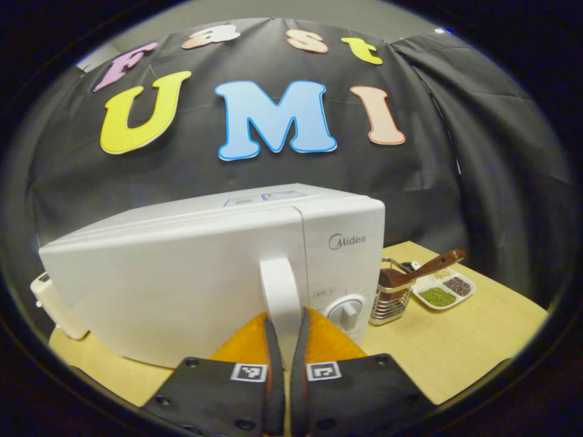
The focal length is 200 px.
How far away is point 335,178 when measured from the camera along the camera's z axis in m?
0.59

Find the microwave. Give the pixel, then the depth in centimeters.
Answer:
(214, 267), 13.2 centimeters

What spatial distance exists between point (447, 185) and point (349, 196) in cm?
85.7

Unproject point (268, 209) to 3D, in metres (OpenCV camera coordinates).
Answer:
(-0.018, -0.008, 0.149)

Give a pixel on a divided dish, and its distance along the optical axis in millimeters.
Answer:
(443, 291), 314 millimeters

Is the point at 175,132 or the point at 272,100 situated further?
the point at 272,100

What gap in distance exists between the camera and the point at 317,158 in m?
0.58

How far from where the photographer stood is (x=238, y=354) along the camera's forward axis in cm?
7.4

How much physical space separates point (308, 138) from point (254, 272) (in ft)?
1.78

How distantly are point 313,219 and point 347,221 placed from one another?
0.03 meters

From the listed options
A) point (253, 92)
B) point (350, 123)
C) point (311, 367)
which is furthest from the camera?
point (350, 123)

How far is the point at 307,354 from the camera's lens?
76mm

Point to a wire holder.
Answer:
(391,298)

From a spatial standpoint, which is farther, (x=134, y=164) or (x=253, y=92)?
(x=253, y=92)

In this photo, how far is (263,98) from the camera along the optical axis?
19.71 inches

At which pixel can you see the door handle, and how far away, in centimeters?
[280, 291], 11.6 centimeters

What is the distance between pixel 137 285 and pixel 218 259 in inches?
3.35

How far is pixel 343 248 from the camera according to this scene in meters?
0.16

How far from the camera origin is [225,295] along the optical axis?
139 millimetres

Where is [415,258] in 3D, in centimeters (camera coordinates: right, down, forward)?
(38.8, 14.0, 50.7)

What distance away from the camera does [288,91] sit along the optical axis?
1.698ft

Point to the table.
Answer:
(463, 339)
